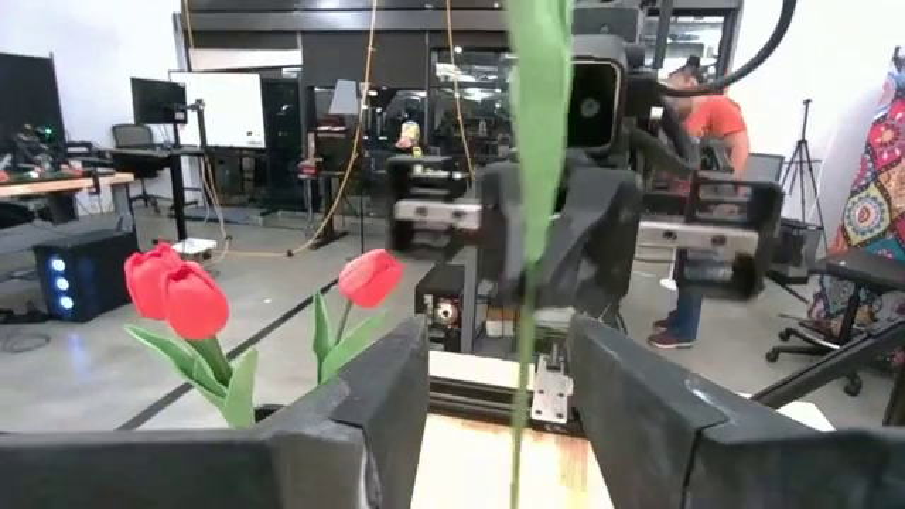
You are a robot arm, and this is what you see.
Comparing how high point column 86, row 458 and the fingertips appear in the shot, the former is lower.
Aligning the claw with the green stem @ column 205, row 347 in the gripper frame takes 17.0cm left and 9.6cm down.
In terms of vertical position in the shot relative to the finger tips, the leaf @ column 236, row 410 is further down.
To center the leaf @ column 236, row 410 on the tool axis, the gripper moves 16.4cm left and 15.2cm down.
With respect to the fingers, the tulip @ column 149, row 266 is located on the left.
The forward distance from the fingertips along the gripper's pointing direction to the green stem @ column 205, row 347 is 15.5cm.
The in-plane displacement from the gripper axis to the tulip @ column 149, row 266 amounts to 19.6cm left and 4.2cm down.
